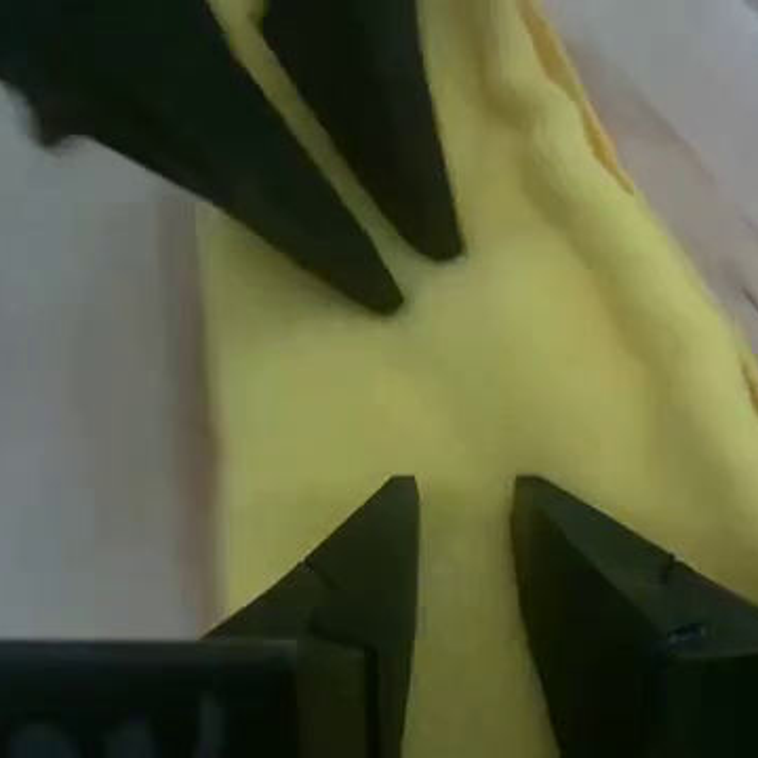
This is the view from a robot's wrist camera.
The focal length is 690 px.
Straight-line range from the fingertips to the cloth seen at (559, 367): 3.3 centimetres.
